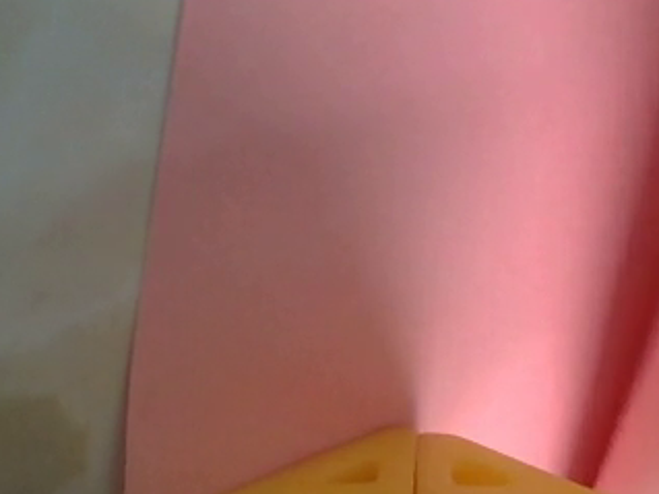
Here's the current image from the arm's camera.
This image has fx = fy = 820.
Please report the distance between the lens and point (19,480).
The camera is 6.7 cm from point (19,480).

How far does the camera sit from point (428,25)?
It's about 6.5 cm away.

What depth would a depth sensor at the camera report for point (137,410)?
Looks like 6.9 cm.

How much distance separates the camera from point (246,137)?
Looks like 6.1 cm.

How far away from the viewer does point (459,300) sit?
That's 8.3 cm.

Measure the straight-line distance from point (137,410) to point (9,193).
Best guess: 2.3 cm.

